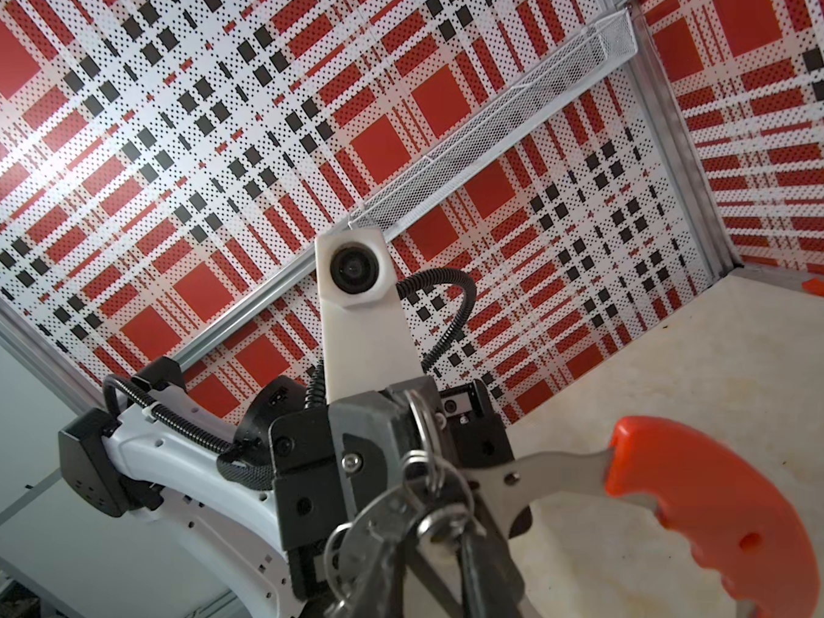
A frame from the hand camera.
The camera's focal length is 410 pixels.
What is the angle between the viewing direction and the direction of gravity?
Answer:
77 deg
